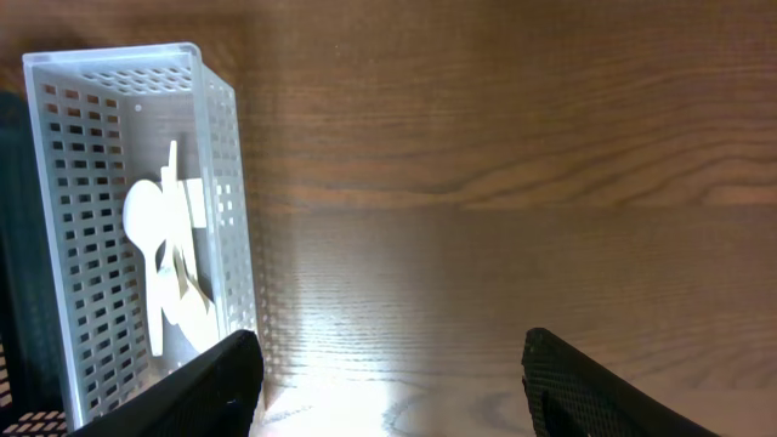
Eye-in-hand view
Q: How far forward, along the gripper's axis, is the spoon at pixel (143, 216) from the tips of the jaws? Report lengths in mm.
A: ~252 millimetres.
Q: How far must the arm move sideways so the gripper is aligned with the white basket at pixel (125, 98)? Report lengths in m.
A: 0.237 metres to the left.
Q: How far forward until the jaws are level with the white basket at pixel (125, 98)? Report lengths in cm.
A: ~29.3 centimetres.
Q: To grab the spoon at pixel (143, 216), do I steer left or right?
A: Left.
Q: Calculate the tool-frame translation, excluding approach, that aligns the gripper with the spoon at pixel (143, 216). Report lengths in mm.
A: 222 millimetres to the left, then 77 millimetres down.
